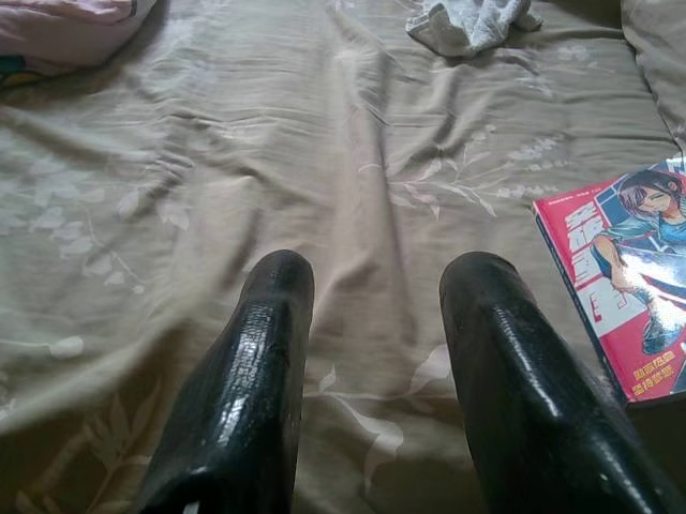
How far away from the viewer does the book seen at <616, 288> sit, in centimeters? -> 32.9 centimeters
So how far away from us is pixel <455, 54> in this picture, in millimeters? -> 562 millimeters
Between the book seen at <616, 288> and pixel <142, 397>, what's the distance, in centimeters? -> 35.9 centimeters
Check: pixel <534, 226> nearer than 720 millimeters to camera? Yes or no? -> yes
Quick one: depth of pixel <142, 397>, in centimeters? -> 29.7 centimeters
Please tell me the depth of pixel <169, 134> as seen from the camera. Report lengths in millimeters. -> 453 millimeters
